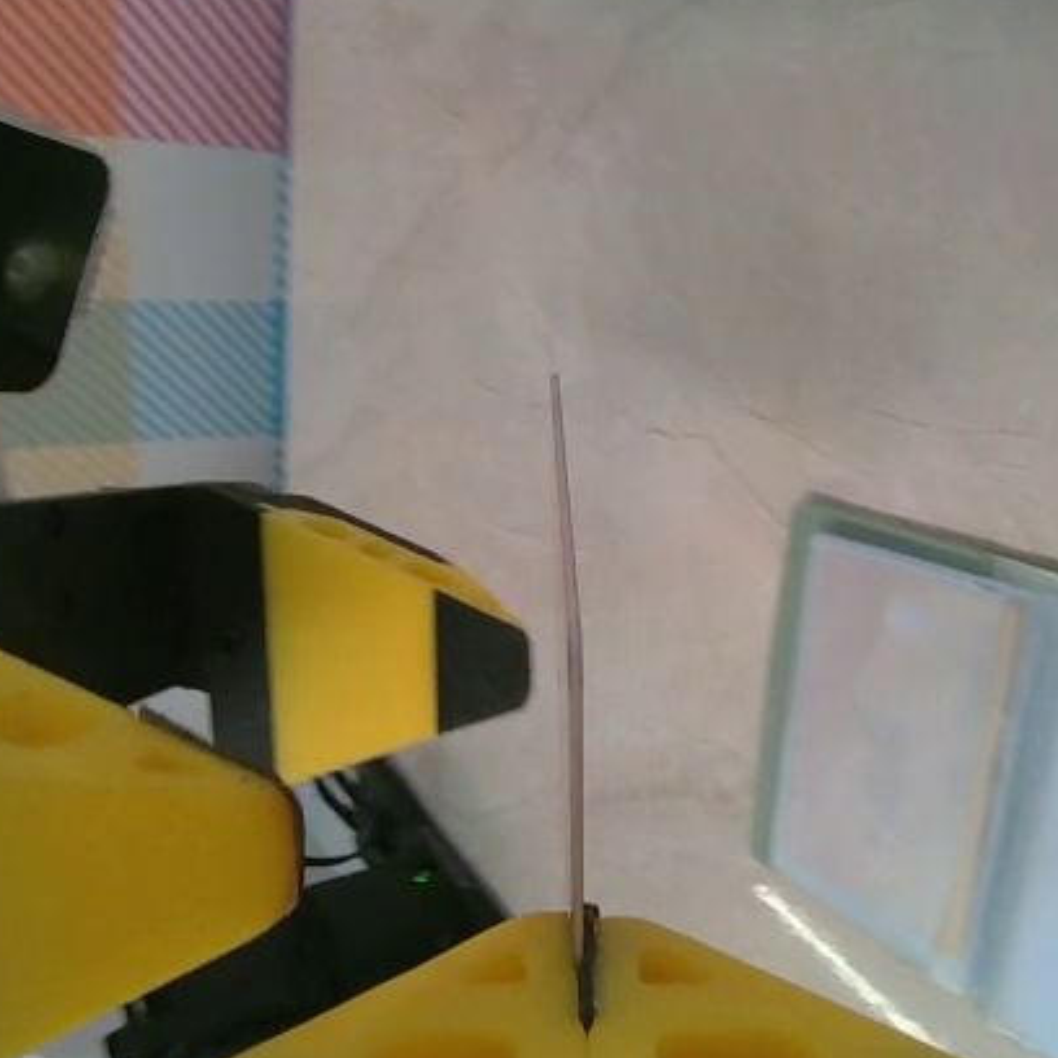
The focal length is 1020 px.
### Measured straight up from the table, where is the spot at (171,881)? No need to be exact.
It's 18 cm up.

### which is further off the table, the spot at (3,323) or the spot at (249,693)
The spot at (3,323) is higher.

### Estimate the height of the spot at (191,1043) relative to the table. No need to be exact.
Its height is 13 cm.

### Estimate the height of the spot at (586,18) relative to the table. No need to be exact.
It's 0 cm up.

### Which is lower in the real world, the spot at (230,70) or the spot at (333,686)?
It's the spot at (230,70).

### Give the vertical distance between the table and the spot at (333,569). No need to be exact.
Its height is 13 cm.

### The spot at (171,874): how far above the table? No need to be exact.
It's 18 cm up.

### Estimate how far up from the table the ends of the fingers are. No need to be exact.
The drop is 15 cm.

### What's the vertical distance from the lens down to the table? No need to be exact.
The camera is at 19 cm.

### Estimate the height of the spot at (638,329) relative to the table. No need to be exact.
It's 0 cm up.

